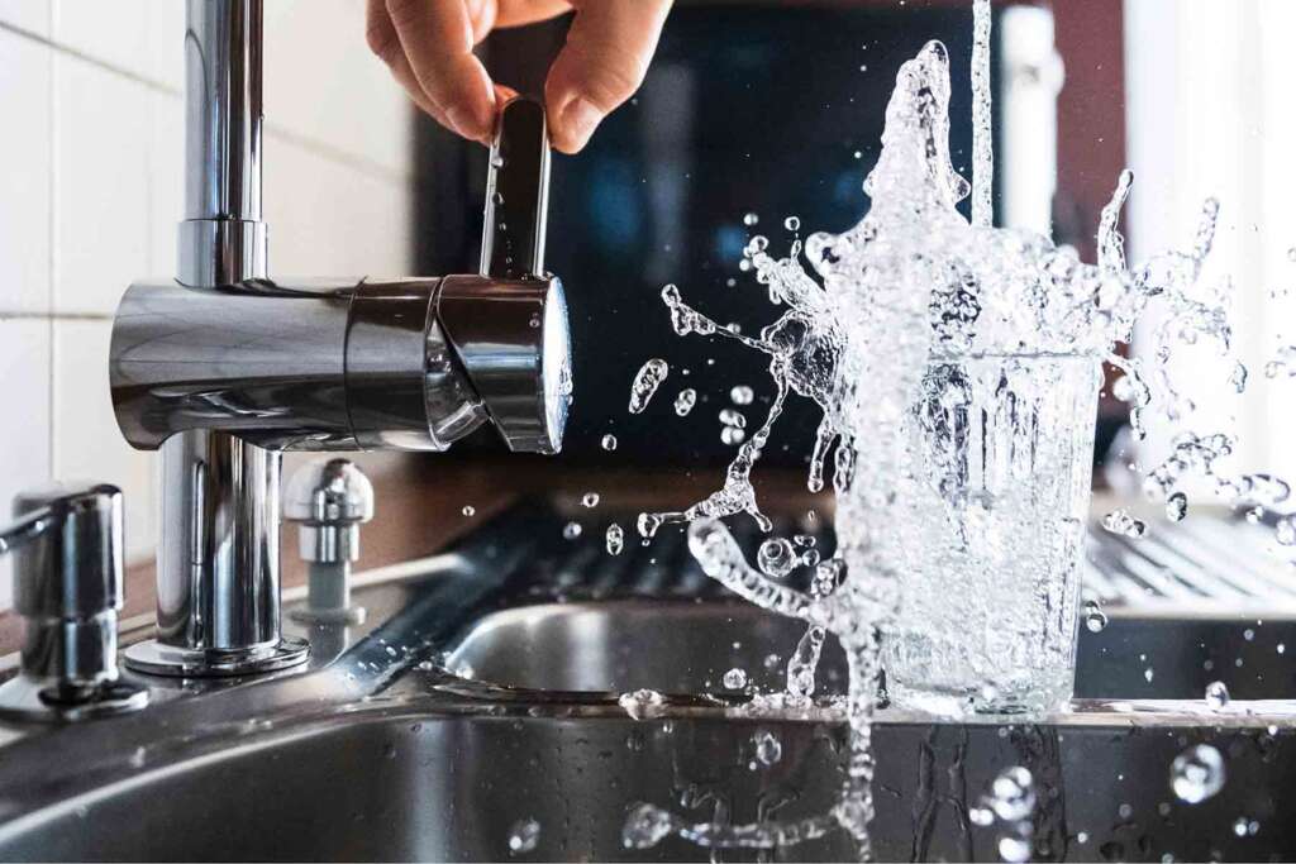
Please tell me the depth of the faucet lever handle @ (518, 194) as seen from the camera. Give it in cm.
Approximately 67.2 centimetres.

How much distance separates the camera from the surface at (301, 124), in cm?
Approximately 110.0 centimetres.

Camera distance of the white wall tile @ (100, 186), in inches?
Approximately 32.2 inches.

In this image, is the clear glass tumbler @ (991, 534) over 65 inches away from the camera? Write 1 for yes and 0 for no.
0

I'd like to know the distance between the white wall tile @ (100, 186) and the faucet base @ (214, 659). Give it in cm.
Approximately 23.6 centimetres.

